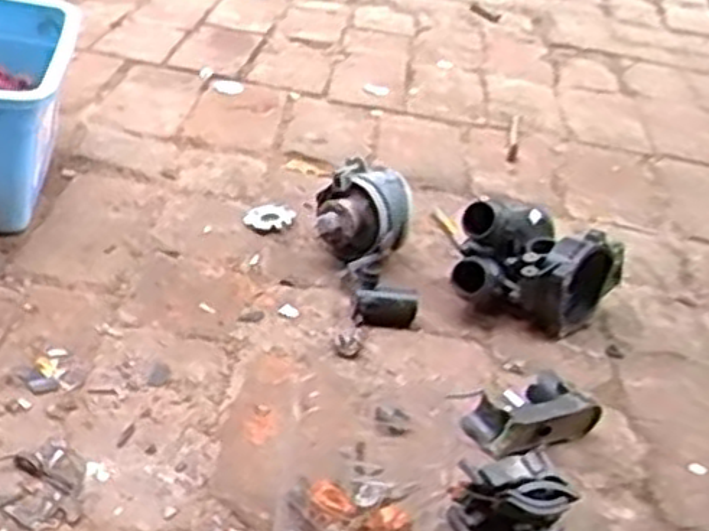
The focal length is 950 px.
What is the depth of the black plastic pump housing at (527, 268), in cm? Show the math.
Edge pixels: (460, 219), (621, 279)
Actual size ≈ 15.8 cm
Apparent size = sqrt((621 - 460)^2 + (279 - 219)^2) = 172 px
Distance from the camera = focal length * actual size / apparent size = 950 * 15.8 / 172 = 87.3 cm
